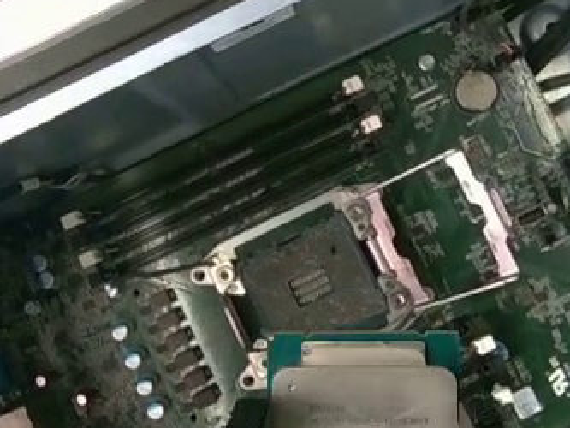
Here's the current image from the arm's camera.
[INFO] the green motherboard near [552, 329] depth value (cm): 32.4
[INFO] depth to the cpu cover near [456, 226] (cm): 32.8
[INFO] more distant: the spot at pixel [77, 261] or the spot at pixel [33, 60]: spot at pixel [77, 261]
[INFO] farther object (the spot at pixel [262, 115] | the spot at pixel [264, 404]): spot at pixel [262, 115]
[INFO] the spot at pixel [146, 160] z-depth (cm): 34.0
[INFO] distance between the cpu cover near [456, 226] and the spot at pixel [322, 343] (cm): 18.3
[INFO] sensor-to-spot at pixel [481, 100] distance (cm): 32.1
[INFO] camera depth of the spot at pixel [322, 343] (cm): 16.2
